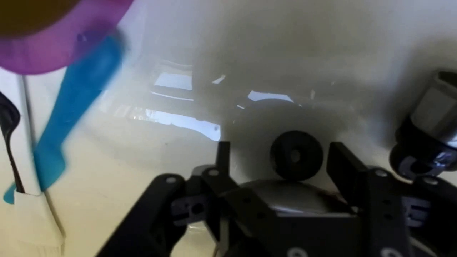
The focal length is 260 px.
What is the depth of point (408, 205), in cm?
11.3
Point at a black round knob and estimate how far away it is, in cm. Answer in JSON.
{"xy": [303, 157], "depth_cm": 16.6}
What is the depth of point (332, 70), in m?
0.143
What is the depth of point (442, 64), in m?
0.139
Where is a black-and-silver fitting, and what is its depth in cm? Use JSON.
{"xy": [432, 128], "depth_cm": 13.3}
